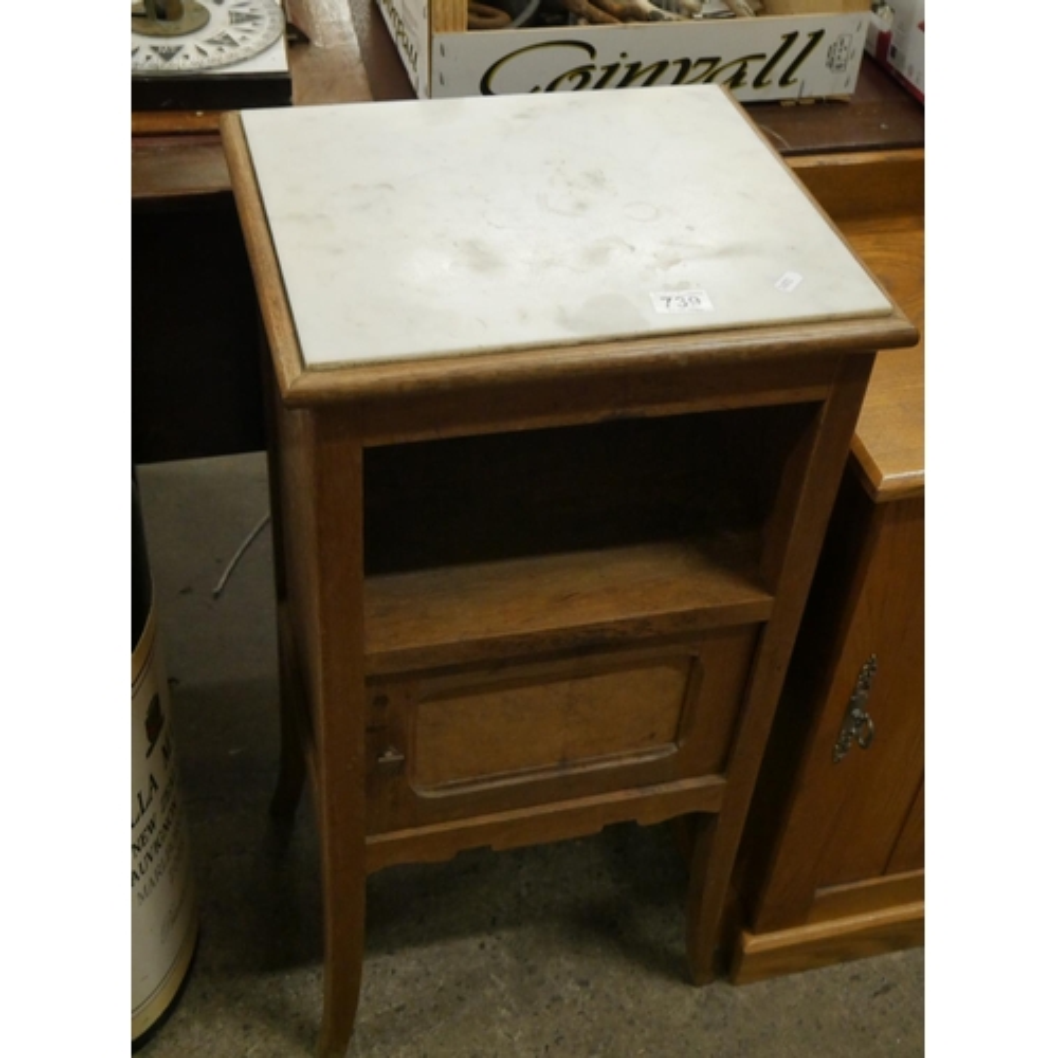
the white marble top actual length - 0.39 m
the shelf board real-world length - 0.29 m
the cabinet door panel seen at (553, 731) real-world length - 0.29 m
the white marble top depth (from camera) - 1.31 m
